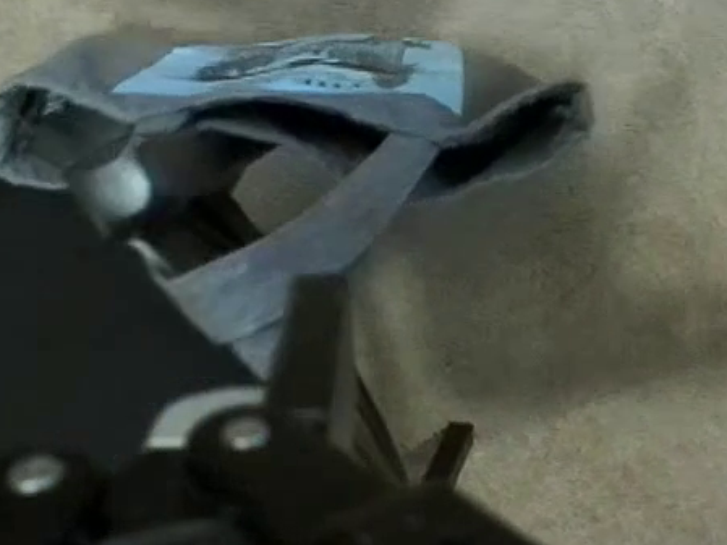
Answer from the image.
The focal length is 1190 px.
Q: What's the range from the camera to the bag at (324, 73)?
A: Roughly 69.6 centimeters.
Q: What's the range from the camera to point (125, 55)?
A: Roughly 71.7 centimeters.
Q: What's the range from the camera to point (572, 359)?
A: Roughly 136.5 centimeters.
Q: What's the range from the camera to point (146, 494)?
A: Roughly 12.0 centimeters.
Q: What's the range from the camera to point (332, 536)?
A: Roughly 9.6 centimeters.
